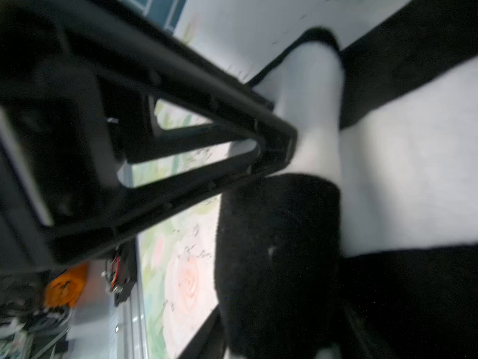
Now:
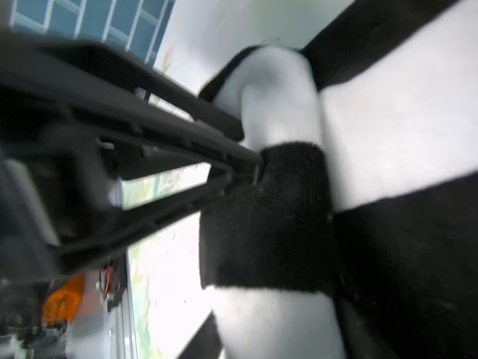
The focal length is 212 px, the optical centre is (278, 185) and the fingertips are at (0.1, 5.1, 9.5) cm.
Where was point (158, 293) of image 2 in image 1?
[175, 295]
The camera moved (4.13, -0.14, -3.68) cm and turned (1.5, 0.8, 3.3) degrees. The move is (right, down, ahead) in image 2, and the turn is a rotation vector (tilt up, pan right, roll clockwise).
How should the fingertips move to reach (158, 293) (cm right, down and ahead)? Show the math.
Match in image 1: (175, 295)
Lens distortion: small
With the camera's turn undone = (175, 295) rotated by (-1.5, -0.8, -3.3) degrees = (177, 309)
Shift in x = 177 - 158 = 19 px
Pixels from centre = 177 - 278 = -101 px
Depth = (focal length * move right - pixels from centre * move ahead) / shift = (212 * 4.13 - (-101) * (-3.68)) / 19 = (875.56 - 371.68) / 19 = 503.88 / 19 = 26.5 cm
Right of the camera ≈ -15.0 cm
Down from the camera ≈ 12.6 cm
From the fingertips = (right, down, depth) - fingertips = (-15.0, 12.6, 26.5) - (0.1, 5.1, 9.5) = (-15.1, 7.5, 17.0) cm
Between the fingers? no
